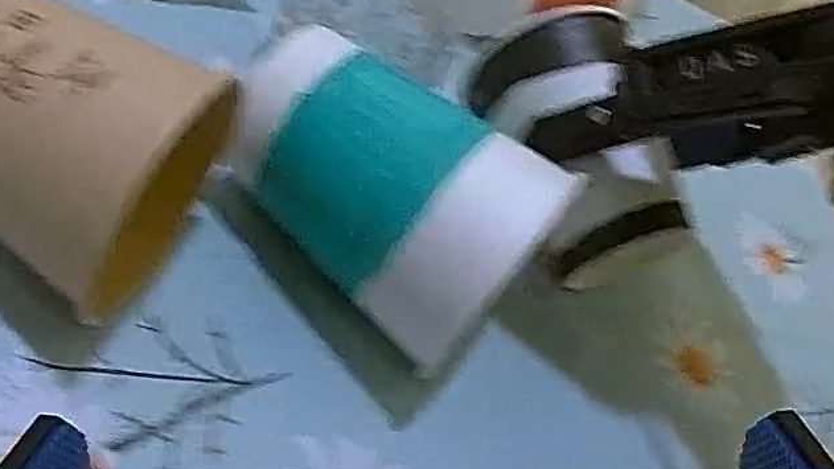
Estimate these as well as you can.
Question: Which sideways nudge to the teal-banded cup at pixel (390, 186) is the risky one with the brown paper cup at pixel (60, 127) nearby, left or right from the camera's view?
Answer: left

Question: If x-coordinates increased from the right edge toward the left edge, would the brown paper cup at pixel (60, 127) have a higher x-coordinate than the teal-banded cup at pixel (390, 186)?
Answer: yes

